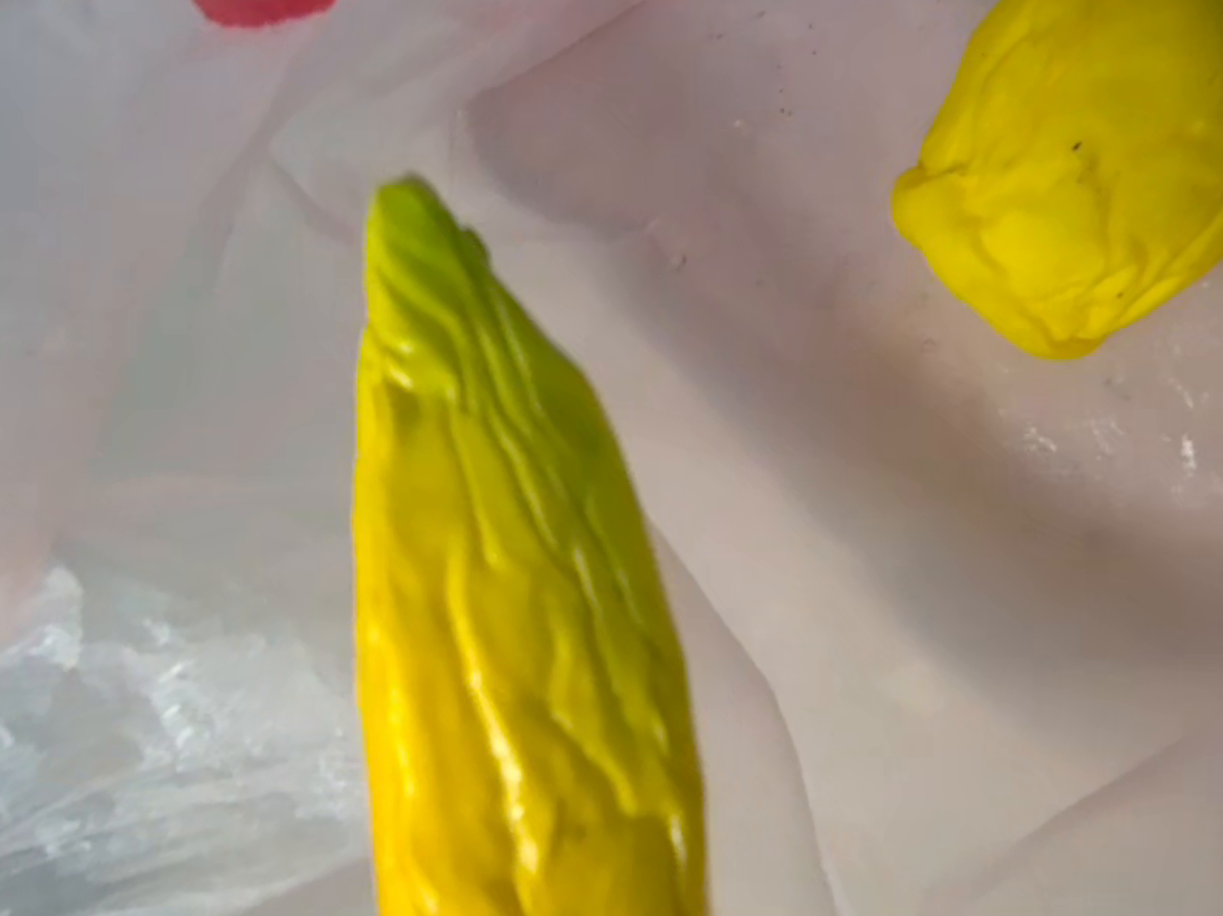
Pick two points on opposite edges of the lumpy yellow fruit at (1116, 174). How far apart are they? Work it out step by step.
True span ≈ 5.8 cm
Endpoints: (982, 21), (1205, 275)
Apparent span = √((1205 - 982)² + (275 - 21)²) = 338 px
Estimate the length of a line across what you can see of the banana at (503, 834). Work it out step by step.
True span ≈ 2.4 cm
Endpoints: (373, 846), (703, 818)
Apparent span = √((703 - 373)² + (846 - 818)²) = 331 px
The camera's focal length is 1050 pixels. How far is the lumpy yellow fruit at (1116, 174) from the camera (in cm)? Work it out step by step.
Depth = focal length × true span / apparent span = 1050 × 5.8 / 338 = 18.0 cm
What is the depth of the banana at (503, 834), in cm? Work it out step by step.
Depth = focal length × true span / apparent span = 1050 × 2.4 / 331 = 7.6 cm
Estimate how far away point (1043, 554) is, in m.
0.248
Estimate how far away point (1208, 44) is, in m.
0.174
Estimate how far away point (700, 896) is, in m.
0.075
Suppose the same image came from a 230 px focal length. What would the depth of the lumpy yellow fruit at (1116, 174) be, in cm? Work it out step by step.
Depth = focal length × true span / apparent span = 230 × 5.8 / 338 = 3.9 cm
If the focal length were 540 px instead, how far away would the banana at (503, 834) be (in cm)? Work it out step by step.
Depth = focal length × true span / apparent span = 540 × 2.4 / 331 = 3.9 cm
